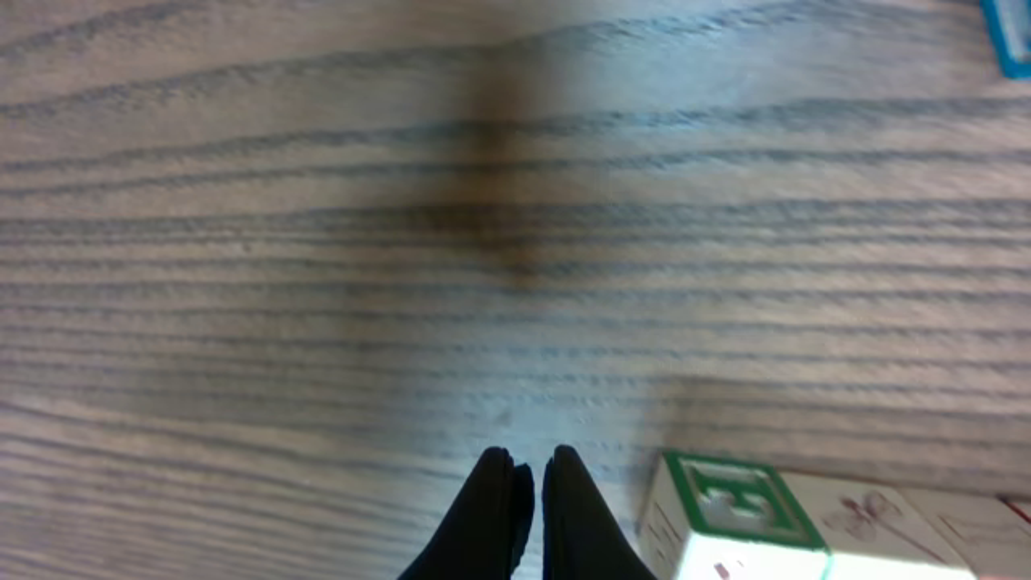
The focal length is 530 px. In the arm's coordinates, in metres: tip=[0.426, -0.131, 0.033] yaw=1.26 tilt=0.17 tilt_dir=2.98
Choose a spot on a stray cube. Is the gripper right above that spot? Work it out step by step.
Stray cube: pixel (728, 530)
Spot straight below the gripper: (517, 382)
Gap right in the picture ≈ 0.046 m
Gap up in the picture ≈ -0.021 m
Picture right, in the arm's axes = (cos(yaw), sin(yaw)) = (cos(1.26), sin(1.26)) = (0.306, 0.952)
Picture up, in the arm's axes = (-sin(yaw), cos(yaw)) = (-0.952, 0.306)
Move = gap right · picture right + gap up · picture up = 0.046 · (0.306, 0.952) + (-0.021) · (-0.952, 0.306) = (0.034, 0.037) m
New position = tip + move = (0.426, -0.131) + (0.034, 0.037) = (0.460, -0.094) m
Distance to move = √(0.034² + 0.037²) = 0.050 m
Lined up (within 0.02 m)? 0.050 ≥ 0.02, so no
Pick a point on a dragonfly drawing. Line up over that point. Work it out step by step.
Dragonfly drawing: pixel (872, 514)
Spot straight below the gripper: (517, 382)
Gap right in the picture ≈ 0.085 m
Gap up in the picture ≈ -0.025 m
Picture right, in the arm's axes = (cos(yaw), sin(yaw)) = (cos(1.26), sin(1.26)) = (0.306, 0.952)
Picture up, in the arm's axes = (-sin(yaw), cos(yaw)) = (-0.952, 0.306)
Move = gap right · picture right + gap up · picture up = 0.085 · (0.306, 0.952) + (-0.025) · (-0.952, 0.306) = (0.050, 0.073) m
New position = tip + move = (0.426, -0.131) + (0.050, 0.073) = (0.476, -0.058) m
Distance to move = √(0.050² + 0.073²) = 0.088 m
Lined up before the move (within 0.02 m)? 0.088 ≥ 0.02, so no
